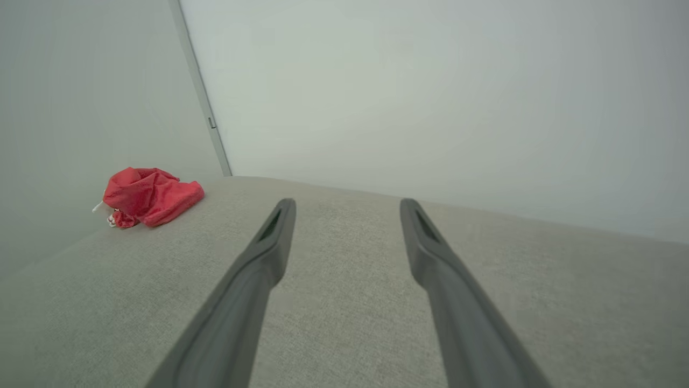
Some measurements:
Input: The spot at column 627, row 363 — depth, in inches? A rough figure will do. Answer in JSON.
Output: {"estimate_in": 7}
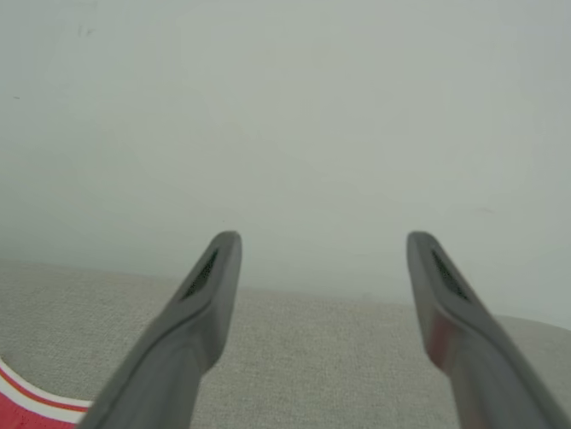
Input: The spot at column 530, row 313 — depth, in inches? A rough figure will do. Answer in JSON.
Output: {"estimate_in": 24}
